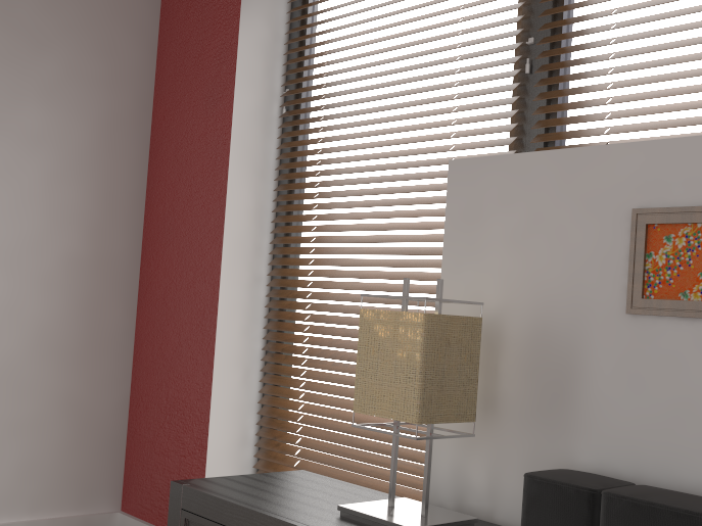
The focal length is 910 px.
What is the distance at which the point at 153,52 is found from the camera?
3.27 m

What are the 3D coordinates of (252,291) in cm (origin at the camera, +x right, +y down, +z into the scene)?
(-32, 9, 297)

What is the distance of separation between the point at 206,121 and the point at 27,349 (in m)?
0.97

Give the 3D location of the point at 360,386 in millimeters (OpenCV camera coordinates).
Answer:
(18, 249, 1826)

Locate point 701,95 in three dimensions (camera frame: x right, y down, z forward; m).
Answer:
(0.77, -0.37, 2.05)

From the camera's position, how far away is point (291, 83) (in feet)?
9.75

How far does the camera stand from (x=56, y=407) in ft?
9.92

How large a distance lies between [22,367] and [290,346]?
90cm

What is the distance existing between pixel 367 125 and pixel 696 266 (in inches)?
49.1

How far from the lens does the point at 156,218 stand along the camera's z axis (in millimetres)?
3188

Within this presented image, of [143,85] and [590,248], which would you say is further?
[143,85]

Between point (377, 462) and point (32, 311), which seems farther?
point (32, 311)

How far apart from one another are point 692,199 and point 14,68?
7.12ft

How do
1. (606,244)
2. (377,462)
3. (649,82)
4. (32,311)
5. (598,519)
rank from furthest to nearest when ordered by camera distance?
1. (32,311)
2. (377,462)
3. (649,82)
4. (606,244)
5. (598,519)

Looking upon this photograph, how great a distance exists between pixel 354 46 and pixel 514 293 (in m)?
1.16

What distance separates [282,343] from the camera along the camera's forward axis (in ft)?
9.62

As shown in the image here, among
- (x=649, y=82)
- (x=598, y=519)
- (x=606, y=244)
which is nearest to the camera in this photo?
(x=598, y=519)

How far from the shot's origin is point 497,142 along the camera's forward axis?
236 centimetres

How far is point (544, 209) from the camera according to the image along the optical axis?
1.91 metres

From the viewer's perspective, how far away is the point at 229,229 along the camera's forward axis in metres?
2.90

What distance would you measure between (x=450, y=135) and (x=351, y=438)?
0.92 metres

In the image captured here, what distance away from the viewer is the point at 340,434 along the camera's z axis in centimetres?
270
